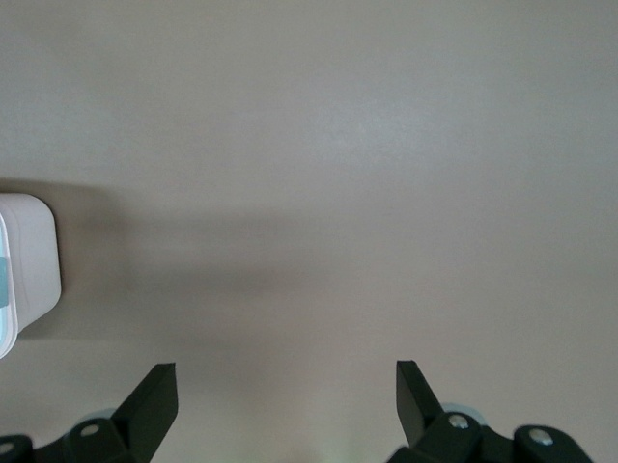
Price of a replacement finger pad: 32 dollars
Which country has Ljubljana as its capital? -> Slovenia
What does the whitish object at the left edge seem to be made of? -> It seems to be made of plastic.
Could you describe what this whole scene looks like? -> A plain, smooth grey surface fills most of the view, with soft shadows across it. A whitish object with rounded corners and a light blue part is cut off by the left edge. Two black gripper fingers with visible screws or round fittings reach in from the bottom.
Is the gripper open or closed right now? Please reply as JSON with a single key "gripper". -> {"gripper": "open"}
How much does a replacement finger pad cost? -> 32 dollars
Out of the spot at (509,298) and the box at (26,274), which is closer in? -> the box at (26,274)
